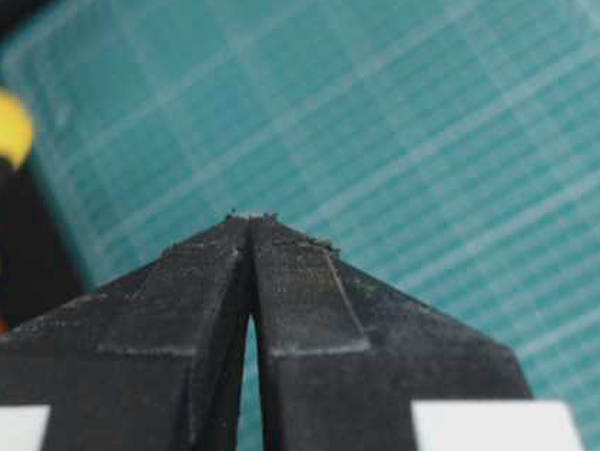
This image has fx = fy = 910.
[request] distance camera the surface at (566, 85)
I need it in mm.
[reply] about 411 mm
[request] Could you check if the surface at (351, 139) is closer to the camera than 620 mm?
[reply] yes
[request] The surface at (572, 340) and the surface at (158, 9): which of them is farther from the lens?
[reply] the surface at (158, 9)
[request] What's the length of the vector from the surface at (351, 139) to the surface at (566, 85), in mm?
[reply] about 103 mm
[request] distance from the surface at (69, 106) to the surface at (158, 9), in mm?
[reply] about 75 mm
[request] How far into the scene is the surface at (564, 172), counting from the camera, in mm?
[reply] about 407 mm
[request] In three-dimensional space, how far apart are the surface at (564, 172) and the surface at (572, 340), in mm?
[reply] about 73 mm
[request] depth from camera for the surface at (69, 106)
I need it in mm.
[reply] about 513 mm
